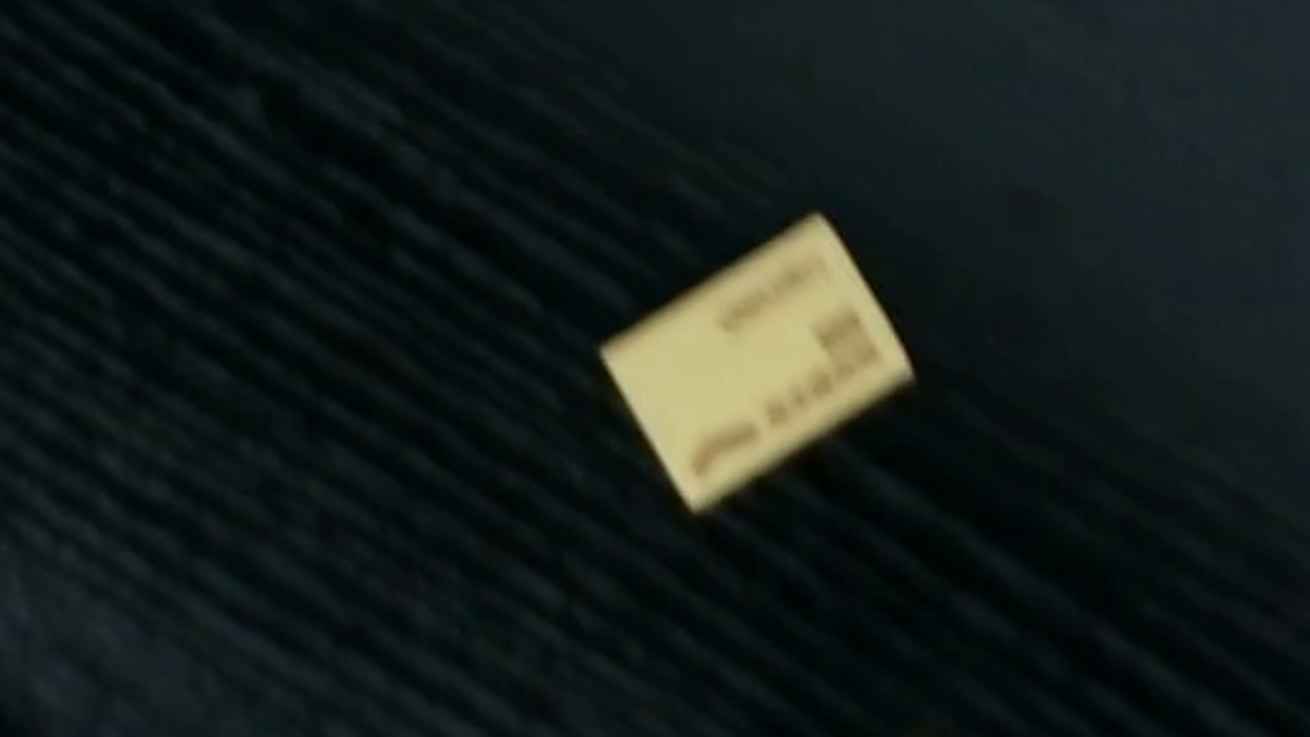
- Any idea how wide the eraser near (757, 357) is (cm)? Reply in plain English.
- roughly 3.5 cm
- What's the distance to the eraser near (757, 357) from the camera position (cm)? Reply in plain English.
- The camera is 18.4 cm from the eraser near (757, 357).
